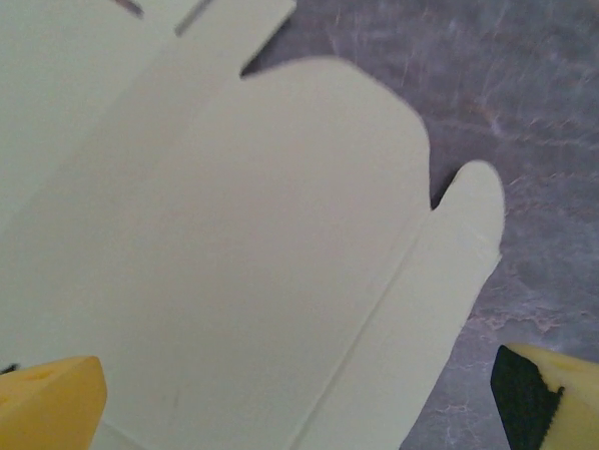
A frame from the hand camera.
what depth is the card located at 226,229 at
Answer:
Roughly 166 millimetres
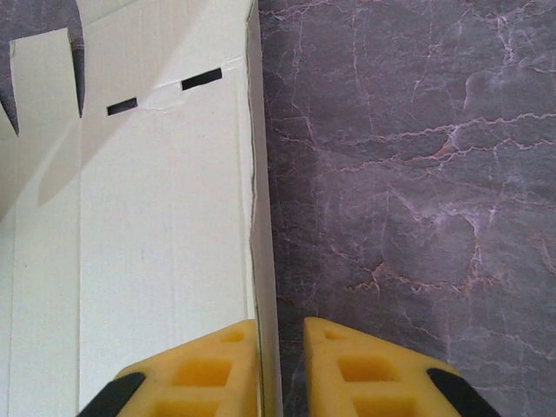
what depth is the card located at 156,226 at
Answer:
Roughly 140 millimetres
